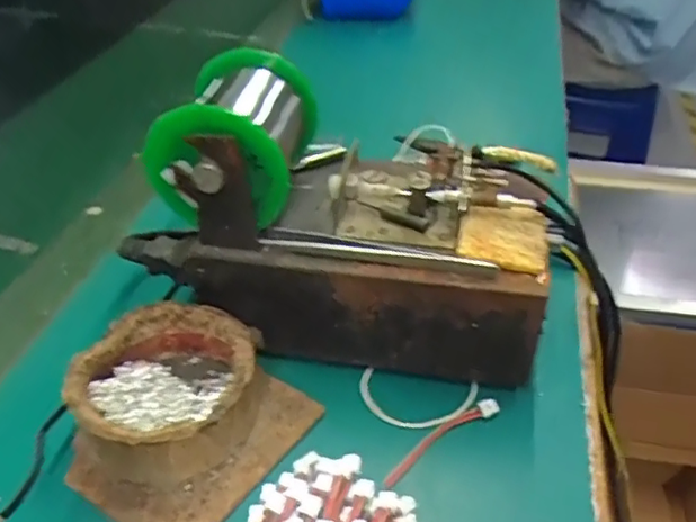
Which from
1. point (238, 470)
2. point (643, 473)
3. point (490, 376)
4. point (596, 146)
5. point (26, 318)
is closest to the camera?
point (238, 470)

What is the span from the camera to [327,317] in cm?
33.9

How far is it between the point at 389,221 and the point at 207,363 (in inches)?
4.91

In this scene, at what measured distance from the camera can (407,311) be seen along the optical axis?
0.327 metres

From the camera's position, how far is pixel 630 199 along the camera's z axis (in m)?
1.209

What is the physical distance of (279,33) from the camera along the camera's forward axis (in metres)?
0.817

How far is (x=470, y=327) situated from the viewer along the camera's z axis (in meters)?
0.328

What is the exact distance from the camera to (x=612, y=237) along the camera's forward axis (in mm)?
1195

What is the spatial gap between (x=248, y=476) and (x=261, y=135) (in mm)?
157

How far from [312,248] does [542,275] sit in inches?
4.41

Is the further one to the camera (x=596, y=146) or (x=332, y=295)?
(x=596, y=146)

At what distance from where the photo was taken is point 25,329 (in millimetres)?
387

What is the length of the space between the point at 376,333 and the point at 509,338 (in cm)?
6.6

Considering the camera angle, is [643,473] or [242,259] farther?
[643,473]

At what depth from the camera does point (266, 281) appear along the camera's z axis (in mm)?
333

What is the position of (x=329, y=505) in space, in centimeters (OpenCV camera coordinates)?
(-0.8, 10.3, 27.7)

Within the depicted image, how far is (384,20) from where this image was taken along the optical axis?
2.826 feet

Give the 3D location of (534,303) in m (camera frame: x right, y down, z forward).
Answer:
(0.088, 0.020, 0.311)

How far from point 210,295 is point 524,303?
160mm

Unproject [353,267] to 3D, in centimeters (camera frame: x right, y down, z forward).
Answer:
(0.2, 0.3, 32.5)

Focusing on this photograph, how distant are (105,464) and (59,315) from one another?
12.2cm

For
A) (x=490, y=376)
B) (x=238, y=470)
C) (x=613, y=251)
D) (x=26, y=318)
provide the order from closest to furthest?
1. (x=238, y=470)
2. (x=490, y=376)
3. (x=26, y=318)
4. (x=613, y=251)

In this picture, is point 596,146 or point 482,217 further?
point 596,146
